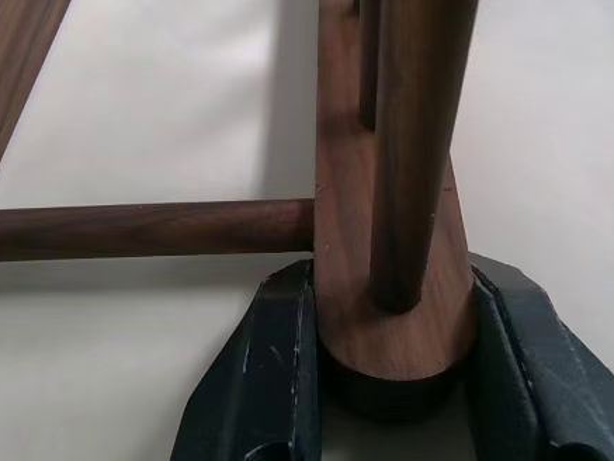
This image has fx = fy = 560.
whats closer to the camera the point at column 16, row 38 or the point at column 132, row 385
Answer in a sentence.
In the comparison between the point at column 16, row 38 and the point at column 132, row 385, the closer to the camera is the point at column 132, row 385.
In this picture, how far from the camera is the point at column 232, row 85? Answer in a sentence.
Relative to the camera, the point at column 232, row 85 sits at a depth of 0.152 m.
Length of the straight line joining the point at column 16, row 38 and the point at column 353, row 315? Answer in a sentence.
Measured in 3D, the distance from the point at column 16, row 38 to the point at column 353, row 315 is 0.128 m.
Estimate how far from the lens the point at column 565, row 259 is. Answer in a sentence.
From the viewpoint of this photo, the point at column 565, row 259 is 0.111 m away.
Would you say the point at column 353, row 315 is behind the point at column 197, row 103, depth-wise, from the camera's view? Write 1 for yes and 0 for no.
0
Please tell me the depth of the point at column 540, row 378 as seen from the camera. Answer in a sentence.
Along the camera's viewing axis, the point at column 540, row 378 is 0.062 m out.
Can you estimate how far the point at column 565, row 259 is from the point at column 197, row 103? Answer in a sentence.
The 3D distance between the point at column 197, row 103 and the point at column 565, row 259 comes to 0.098 m.
